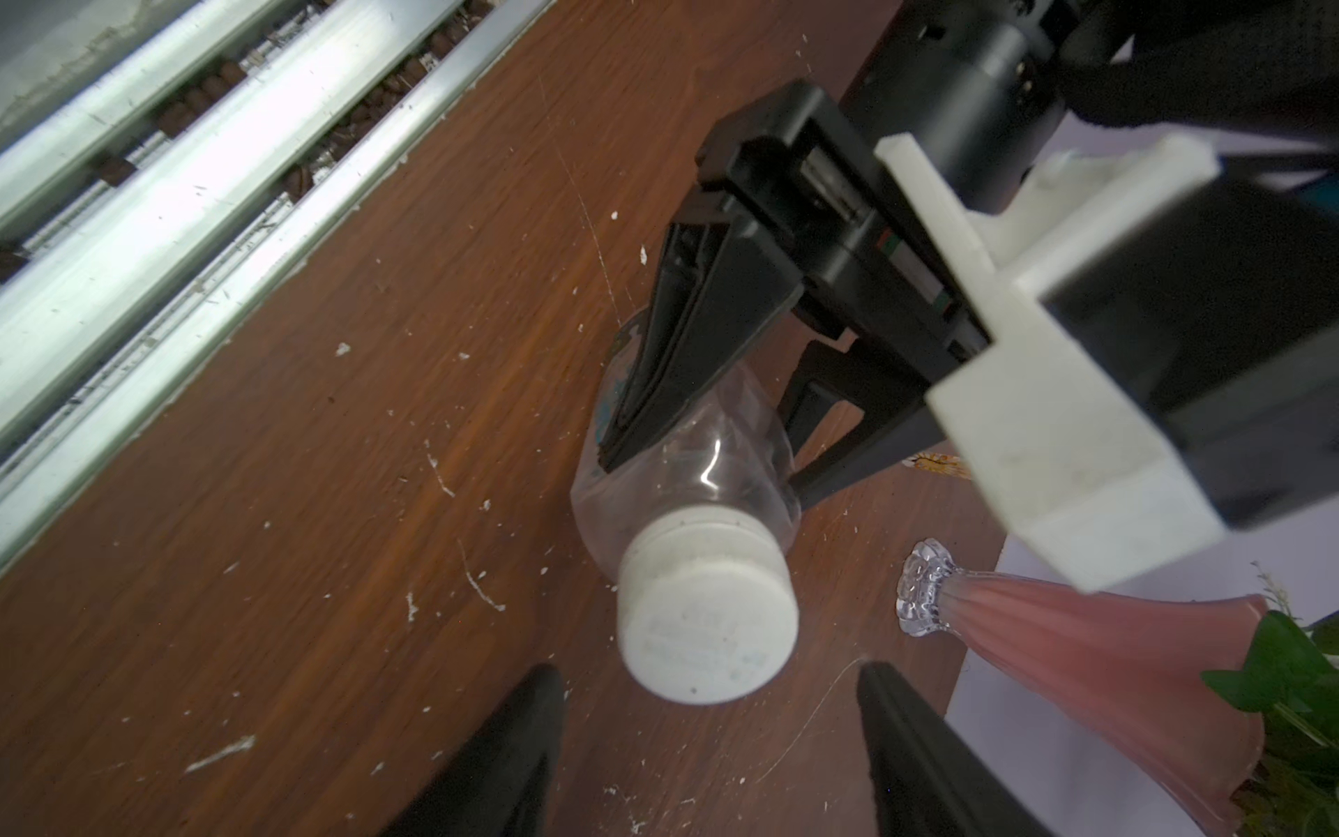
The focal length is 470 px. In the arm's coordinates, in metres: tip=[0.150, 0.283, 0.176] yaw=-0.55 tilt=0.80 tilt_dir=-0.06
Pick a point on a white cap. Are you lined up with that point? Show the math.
White cap: at (708, 612)
Going straight down, the gripper lands at: (666, 666)
Offset right in the image ≈ 0.007 m
Offset up in the image ≈ 0.012 m
Image right, in the arm's axes = (cos(yaw), sin(yaw)) = (cos(-0.55), sin(-0.55)) = (0.853, -0.523)
Image up, in the arm's axes = (-sin(yaw), cos(yaw)) = (0.523, 0.853)
Move = offset right × image right + offset up × image up = 0.007 × (0.853, -0.523) + 0.012 × (0.523, 0.853) = (0.012, 0.007) m
New position = tip + move = (0.150, 0.283) + (0.012, 0.007) = (0.162, 0.290) m
Distance to move = √(0.012² + 0.007²) = 0.014 m
Lined up (within 0.02 m)? 0.014 < 0.02, so yes
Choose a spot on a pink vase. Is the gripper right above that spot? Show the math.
Pink vase: at (1109, 655)
Going straight down, the gripper lands at: (666, 666)
Offset right in the image ≈ 0.364 m
Offset up in the image ≈ -0.127 m, after correcting for the viewing angle (in raw pixels, the point is above the landing spot)
Image right, in the arm's axes = (cos(yaw), sin(yaw)) = (cos(-0.55), sin(-0.55)) = (0.853, -0.523)
Image up, in the arm's axes = (-sin(yaw), cos(yaw)) = (0.523, 0.853)
Move = offset right × image right + offset up × image up = 0.364 × (0.853, -0.523) + (-0.127) × (0.523, 0.853) = (0.244, -0.299) m
New position = tip + move = (0.150, 0.283) + (0.244, -0.299) = (0.394, -0.016) m
Distance to move = √(0.244² + (-0.299)²) = 0.386 m
Lined up (within 0.02 m)? 0.386 ≥ 0.02, so no
